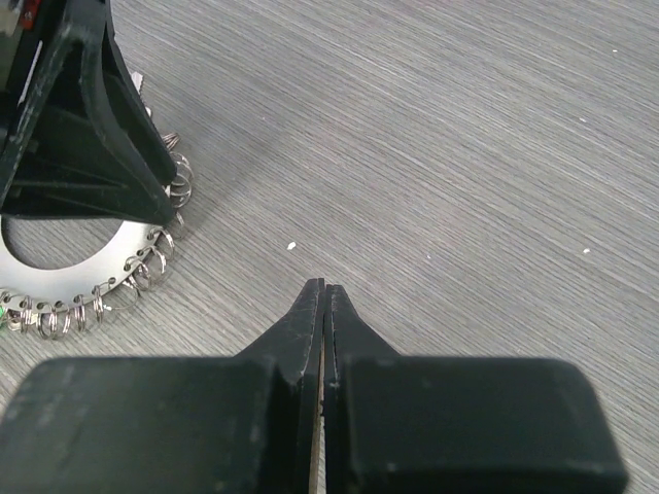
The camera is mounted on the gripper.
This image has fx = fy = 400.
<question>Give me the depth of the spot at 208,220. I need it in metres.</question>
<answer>0.255 m.</answer>
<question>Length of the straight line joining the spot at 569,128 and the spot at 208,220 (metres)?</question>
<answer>0.240 m.</answer>
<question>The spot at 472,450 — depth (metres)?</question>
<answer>0.030 m.</answer>
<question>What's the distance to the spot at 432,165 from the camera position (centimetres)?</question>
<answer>25.7 cm.</answer>
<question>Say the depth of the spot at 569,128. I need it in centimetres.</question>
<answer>25.9 cm.</answer>
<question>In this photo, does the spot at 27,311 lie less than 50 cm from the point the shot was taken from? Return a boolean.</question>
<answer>True</answer>
